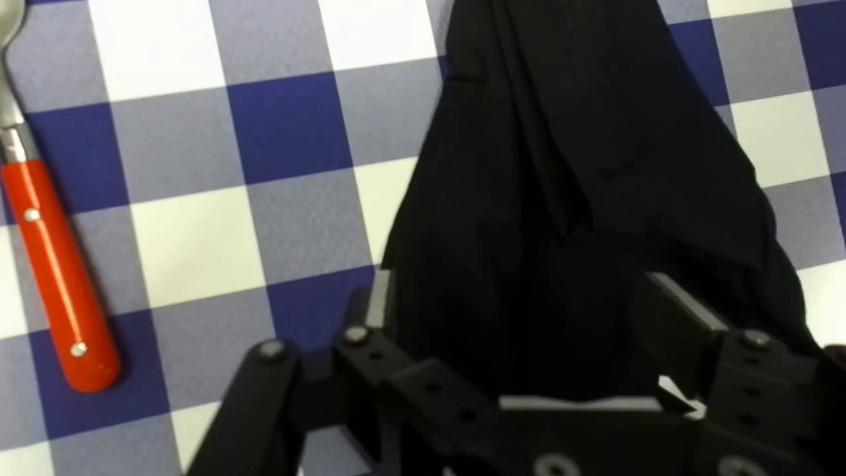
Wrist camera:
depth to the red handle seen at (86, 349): 16.7 centimeters
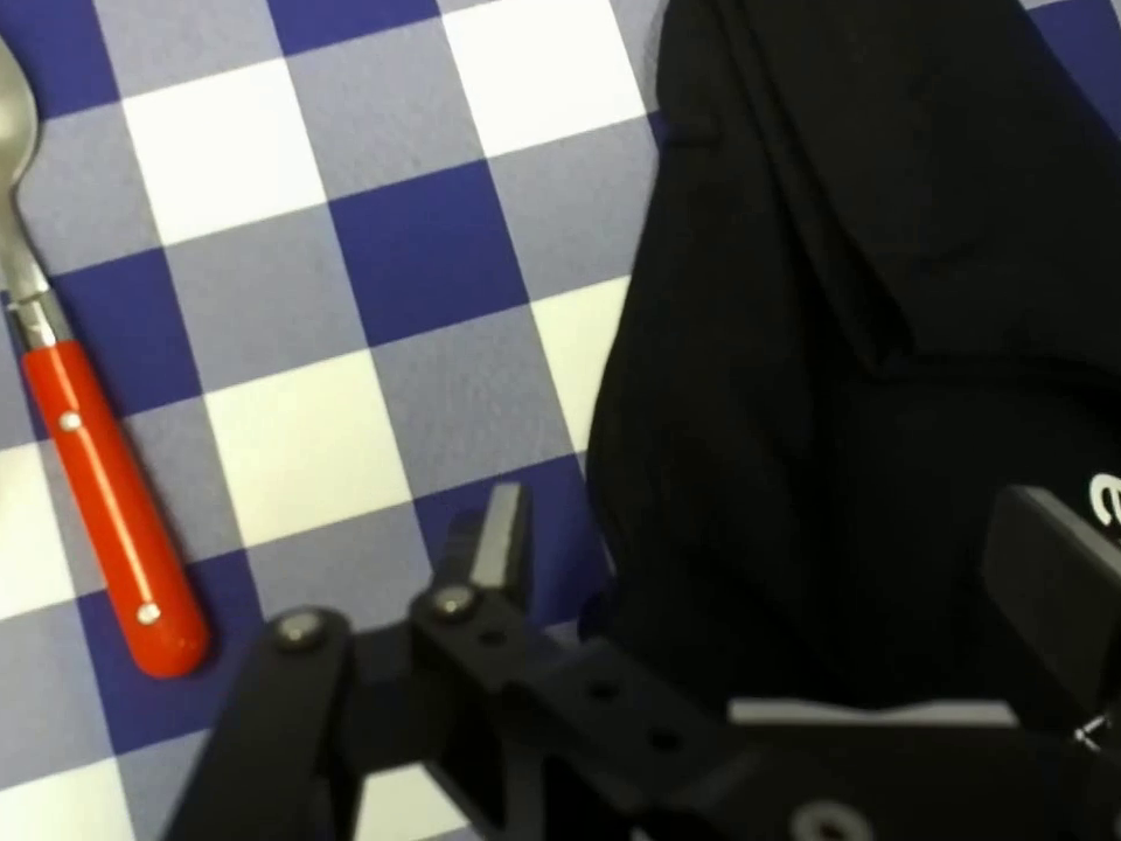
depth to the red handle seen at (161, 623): 19.8 centimeters
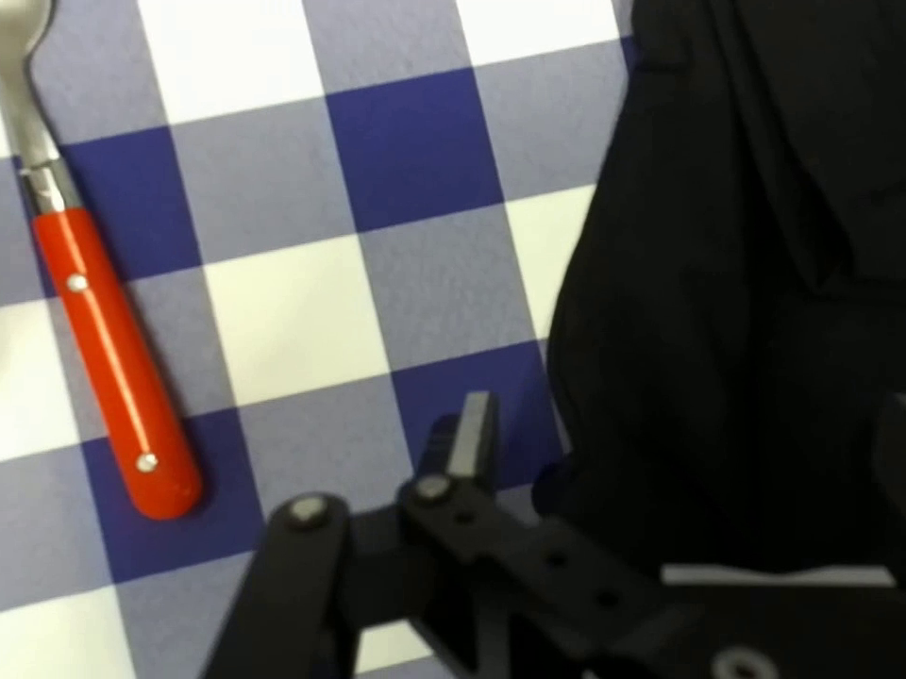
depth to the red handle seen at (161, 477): 17.8 centimeters
